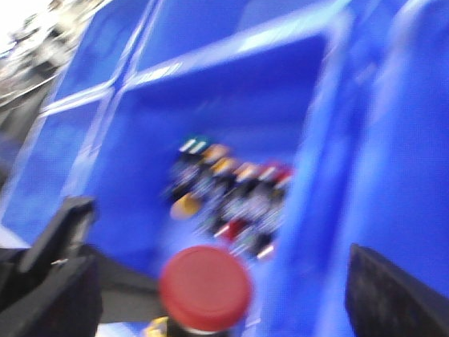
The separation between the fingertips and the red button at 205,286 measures 3.9 cm.
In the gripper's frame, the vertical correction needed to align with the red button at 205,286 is 2.4 cm down.
